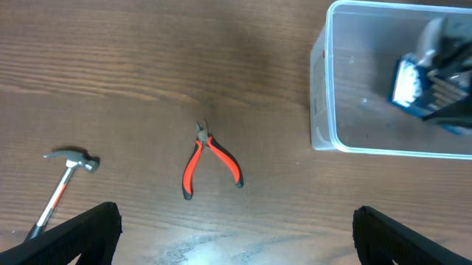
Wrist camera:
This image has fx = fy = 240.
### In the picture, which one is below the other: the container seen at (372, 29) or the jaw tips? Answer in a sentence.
In the picture, the jaw tips are below the container seen at (372, 29).

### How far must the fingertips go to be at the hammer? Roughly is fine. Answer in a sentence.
The hammer sits 309 mm from the gripper's fingertips.

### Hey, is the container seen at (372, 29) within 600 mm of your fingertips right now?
Yep

